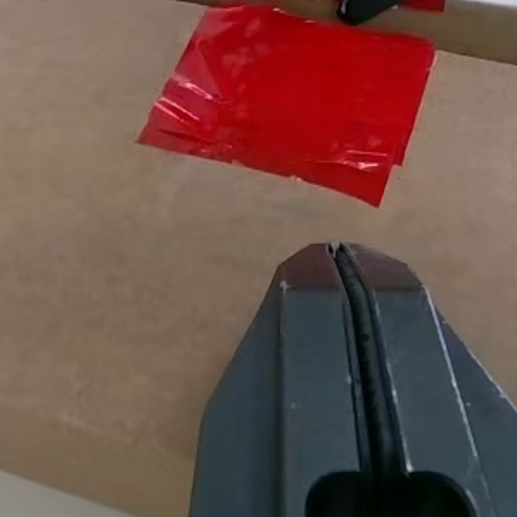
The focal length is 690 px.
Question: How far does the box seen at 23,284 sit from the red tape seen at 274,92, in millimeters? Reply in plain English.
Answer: Measured in 3D, the distance from the red tape seen at 274,92 to the box seen at 23,284 is 55 mm.

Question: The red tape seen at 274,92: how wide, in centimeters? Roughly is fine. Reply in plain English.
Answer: The true width of the red tape seen at 274,92 is 5 cm.

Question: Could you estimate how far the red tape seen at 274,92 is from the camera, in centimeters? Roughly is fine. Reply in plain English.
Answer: The camera is separated from the red tape seen at 274,92 by 12 cm.

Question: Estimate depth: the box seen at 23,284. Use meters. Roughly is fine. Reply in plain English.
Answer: The estimated depth of the box seen at 23,284 from the camera is 0.10 m.

